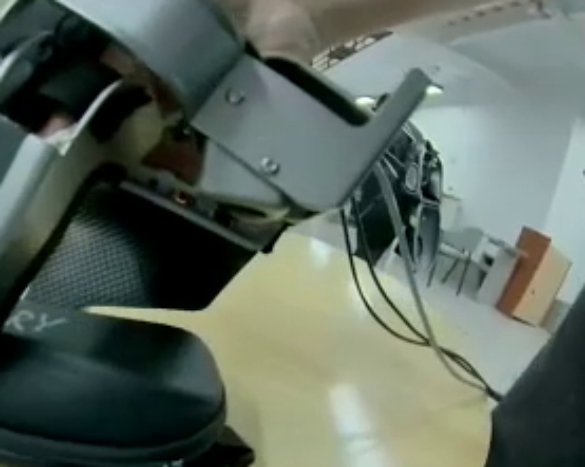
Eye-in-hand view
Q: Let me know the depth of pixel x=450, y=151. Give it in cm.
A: 528.7 cm.
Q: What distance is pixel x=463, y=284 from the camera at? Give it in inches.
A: 154.5 in.
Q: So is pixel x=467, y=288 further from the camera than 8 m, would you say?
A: No.
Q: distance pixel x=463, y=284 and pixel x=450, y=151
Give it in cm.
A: 235.0 cm.
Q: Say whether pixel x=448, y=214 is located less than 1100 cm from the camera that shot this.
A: Yes.
